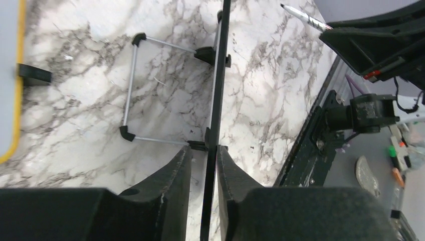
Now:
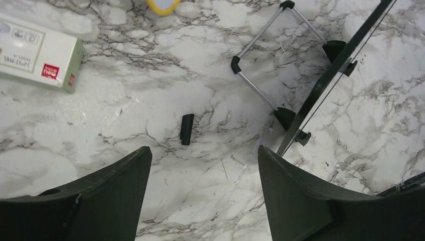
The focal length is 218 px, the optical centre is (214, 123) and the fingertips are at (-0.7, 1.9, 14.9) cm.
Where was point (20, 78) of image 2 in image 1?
out of view
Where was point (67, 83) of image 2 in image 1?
out of view
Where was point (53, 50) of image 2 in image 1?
out of view
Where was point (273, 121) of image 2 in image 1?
[191, 151]
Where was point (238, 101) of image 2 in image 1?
[151, 161]
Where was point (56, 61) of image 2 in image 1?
out of view
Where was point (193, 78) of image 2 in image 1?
[94, 177]
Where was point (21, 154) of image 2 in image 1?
out of view
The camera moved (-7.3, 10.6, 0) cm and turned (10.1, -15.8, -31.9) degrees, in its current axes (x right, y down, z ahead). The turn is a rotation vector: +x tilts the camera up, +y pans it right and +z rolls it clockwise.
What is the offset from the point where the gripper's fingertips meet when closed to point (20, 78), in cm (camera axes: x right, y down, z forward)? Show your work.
Same point in image 1: out of view, so can't triangulate
Depth by eye ≈ 20.6 cm
Right of the camera ≈ -18.6 cm
Down from the camera ≈ -4.3 cm
From the fingertips = (right, down, depth) − fingertips = (-18.6, -4.3, 20.6) − (-0.7, 1.9, 14.9) = (-17.9, -6.2, 5.7) cm
Between the fingers? no
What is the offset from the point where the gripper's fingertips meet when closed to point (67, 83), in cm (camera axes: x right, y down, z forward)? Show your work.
Same point in image 1: out of view, so can't triangulate
Depth by eye ≈ 22.1 cm
Right of the camera ≈ -15.1 cm
Down from the camera ≈ -4.1 cm
From the fingertips = (right, down, depth) − fingertips = (-15.1, -4.1, 22.1) − (-0.7, 1.9, 14.9) = (-14.4, -6.0, 7.2) cm
Between the fingers? no
